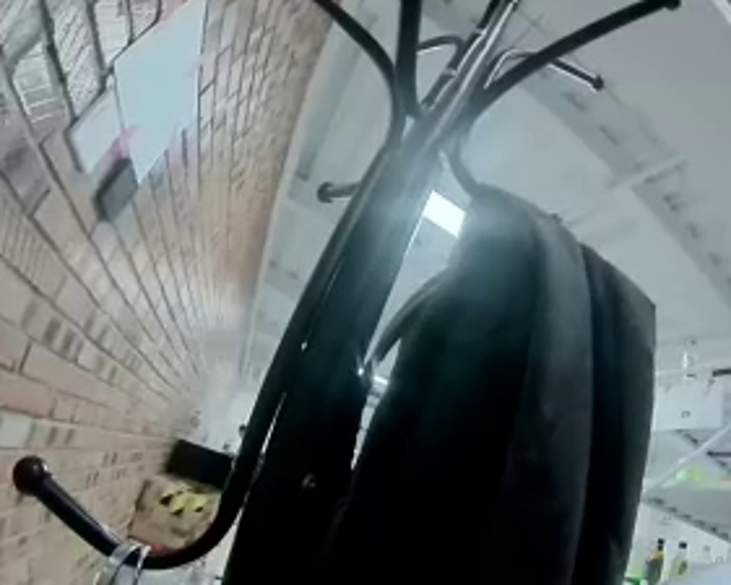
How far away from the viewer does the spot at (352,253) sit? Report lengths in cm. Tell me briefly. The spot at (352,253) sits 24.7 centimeters from the camera.
Ranking the spot at (193,178) and the spot at (277,126) by distance from the camera, which comes out farther? Use a full sentence. Of the two, the spot at (193,178) and the spot at (277,126), the farther is the spot at (277,126).
How much is the distance from the spot at (573,445) to the spot at (352,253)? Report lengths in cm. Use a full sentence. Measured in 3D, the distance from the spot at (573,445) to the spot at (352,253) is 16.9 centimeters.
Tell me the distance from the camera to the spot at (133,172). Report lengths in cm. Tell me briefly. The camera depth at the spot at (133,172) is 71.1 centimeters.
